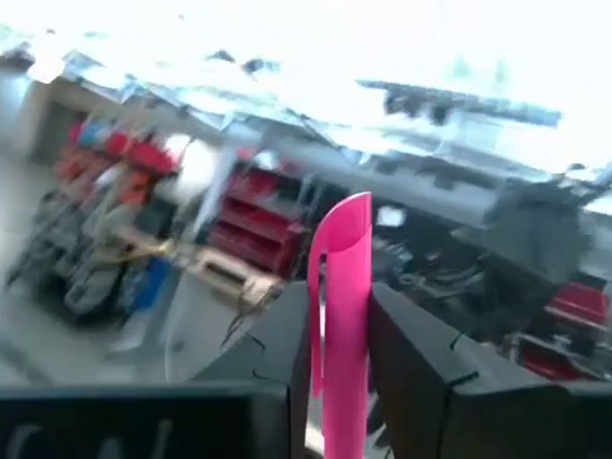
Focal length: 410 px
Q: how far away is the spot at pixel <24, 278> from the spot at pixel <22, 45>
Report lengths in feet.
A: roughly 10.0 feet
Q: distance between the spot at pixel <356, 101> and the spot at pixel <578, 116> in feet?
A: roughly 6.6 feet
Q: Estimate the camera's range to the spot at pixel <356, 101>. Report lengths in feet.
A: roughly 14.3 feet
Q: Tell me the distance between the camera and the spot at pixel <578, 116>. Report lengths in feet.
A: roughly 11.0 feet
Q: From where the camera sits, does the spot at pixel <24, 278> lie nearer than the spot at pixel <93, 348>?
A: no
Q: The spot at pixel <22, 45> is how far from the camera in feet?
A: roughly 15.4 feet
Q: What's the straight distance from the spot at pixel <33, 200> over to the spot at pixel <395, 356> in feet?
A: roughly 18.5 feet
